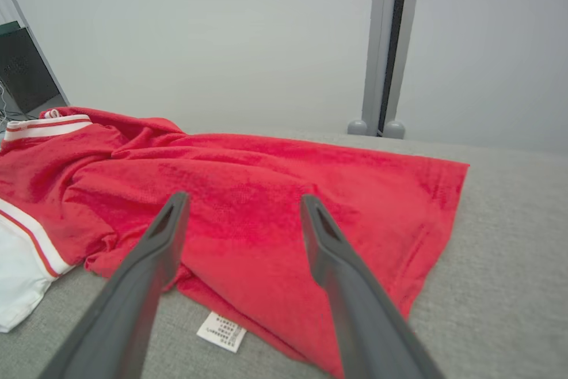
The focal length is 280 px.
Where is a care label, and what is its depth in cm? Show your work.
Position in the image: (219, 331)
Edge pixels: (203, 322), (240, 341)
Span in the image = √((240 − 203)² + (341 − 322)²) = 42 px
True span ≈ 2.4 cm
Distance from the camera = focal length × true span ÷ span in the image = 280 × 2.4 ÷ 42 = 16.0 cm
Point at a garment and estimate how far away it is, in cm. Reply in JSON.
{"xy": [89, 168], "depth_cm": 24.3}
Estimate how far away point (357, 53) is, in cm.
50.8
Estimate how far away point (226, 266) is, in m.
0.16
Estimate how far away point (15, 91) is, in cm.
172.2
